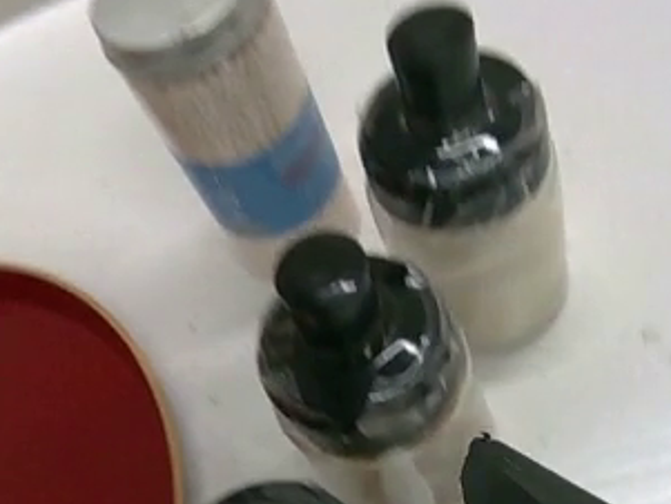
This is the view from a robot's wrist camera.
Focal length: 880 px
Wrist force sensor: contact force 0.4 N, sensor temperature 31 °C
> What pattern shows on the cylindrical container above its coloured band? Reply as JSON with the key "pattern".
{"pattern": "fine lines running lengthwise"}
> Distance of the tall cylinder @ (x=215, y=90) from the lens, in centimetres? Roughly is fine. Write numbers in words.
Thirty centimetres.
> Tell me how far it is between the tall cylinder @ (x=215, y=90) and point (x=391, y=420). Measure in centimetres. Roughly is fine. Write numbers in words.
Thirteen centimetres.
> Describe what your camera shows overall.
Two pale bottles with shiny black tops stand on a white surface beside a cylindrical container with a blue band. Part of a round, dark red object with a tan rim is at the left, and other dark shapes poke in along the bottom edge. The picture is a bit blurry.
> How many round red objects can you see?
I can see one round red object.
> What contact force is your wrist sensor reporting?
My wrist sensor is reporting a contact force of 0.4 N.
